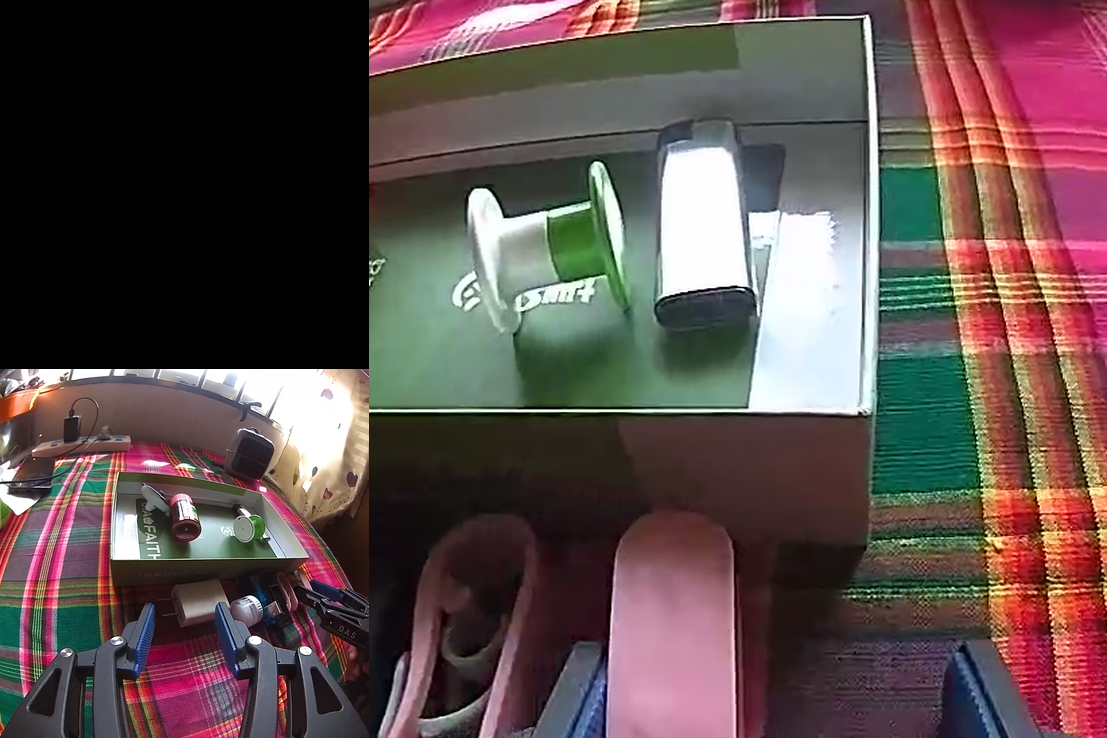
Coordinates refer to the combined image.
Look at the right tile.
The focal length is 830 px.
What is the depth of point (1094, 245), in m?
0.19
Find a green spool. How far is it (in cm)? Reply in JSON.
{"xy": [548, 260], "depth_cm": 15.9}
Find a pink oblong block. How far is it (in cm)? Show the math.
Position in the image: (676, 671)
Edges: (607, 676), (739, 676)
Span in the image = 739 - 607 = 132 px
True span ~ 1.8 cm
Distance from the camera = focal length * true span / span in the image = 830 * 1.8 / 132 = 11.3 cm
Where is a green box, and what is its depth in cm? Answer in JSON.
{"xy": [461, 469], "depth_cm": 13.4}
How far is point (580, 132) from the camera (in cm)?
23.6
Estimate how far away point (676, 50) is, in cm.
21.7
